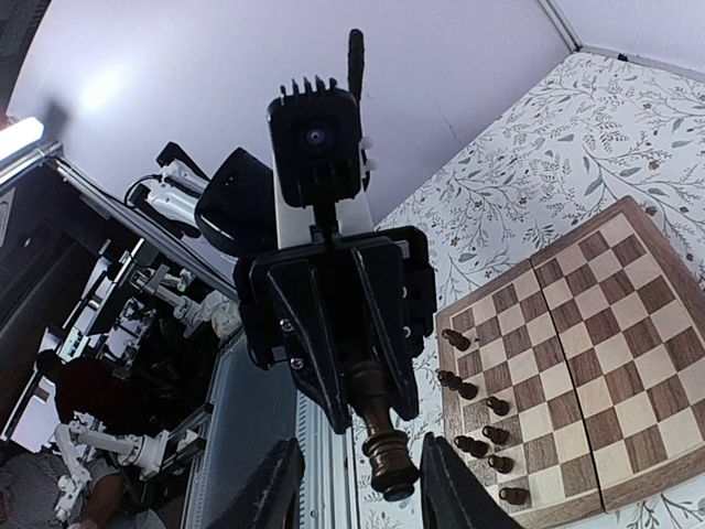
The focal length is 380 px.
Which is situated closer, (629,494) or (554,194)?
(629,494)

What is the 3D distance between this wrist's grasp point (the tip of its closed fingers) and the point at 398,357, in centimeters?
3.8

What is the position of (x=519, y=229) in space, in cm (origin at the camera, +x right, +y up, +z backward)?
(22.6, 4.4, -48.1)

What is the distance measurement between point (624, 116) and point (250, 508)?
0.608 meters

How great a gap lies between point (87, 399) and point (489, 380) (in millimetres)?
2885

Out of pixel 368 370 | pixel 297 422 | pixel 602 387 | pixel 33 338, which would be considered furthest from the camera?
pixel 33 338

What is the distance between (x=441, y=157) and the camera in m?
0.800

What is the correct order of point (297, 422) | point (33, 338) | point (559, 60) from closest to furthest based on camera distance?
point (297, 422)
point (559, 60)
point (33, 338)

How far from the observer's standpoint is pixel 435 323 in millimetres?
492

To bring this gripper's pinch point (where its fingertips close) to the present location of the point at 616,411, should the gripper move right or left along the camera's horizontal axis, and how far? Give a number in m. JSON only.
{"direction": "right", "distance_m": 0.209}

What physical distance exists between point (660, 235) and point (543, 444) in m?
0.228

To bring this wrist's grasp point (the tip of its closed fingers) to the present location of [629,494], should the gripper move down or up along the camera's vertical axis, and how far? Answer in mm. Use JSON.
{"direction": "down", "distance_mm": 117}

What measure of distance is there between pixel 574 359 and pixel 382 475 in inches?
11.18

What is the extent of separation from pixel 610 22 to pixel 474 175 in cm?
40.9

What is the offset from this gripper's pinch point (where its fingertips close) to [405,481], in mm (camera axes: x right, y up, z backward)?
(12, -4, 8)

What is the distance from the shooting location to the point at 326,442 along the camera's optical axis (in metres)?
0.513

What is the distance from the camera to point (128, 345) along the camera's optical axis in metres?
3.162

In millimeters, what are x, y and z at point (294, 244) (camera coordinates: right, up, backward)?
(-30, 9, -188)

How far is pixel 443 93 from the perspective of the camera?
0.719 metres

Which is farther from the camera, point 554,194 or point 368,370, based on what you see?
point 554,194

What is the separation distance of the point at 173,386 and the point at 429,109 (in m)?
3.400

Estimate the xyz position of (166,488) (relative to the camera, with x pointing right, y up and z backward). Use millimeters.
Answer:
(-552, -667, -873)

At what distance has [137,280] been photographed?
98.9 cm

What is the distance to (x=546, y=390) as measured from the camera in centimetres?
29.7

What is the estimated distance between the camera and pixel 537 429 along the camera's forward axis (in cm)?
28.2

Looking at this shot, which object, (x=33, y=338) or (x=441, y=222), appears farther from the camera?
(x=33, y=338)

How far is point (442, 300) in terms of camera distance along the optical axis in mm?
520
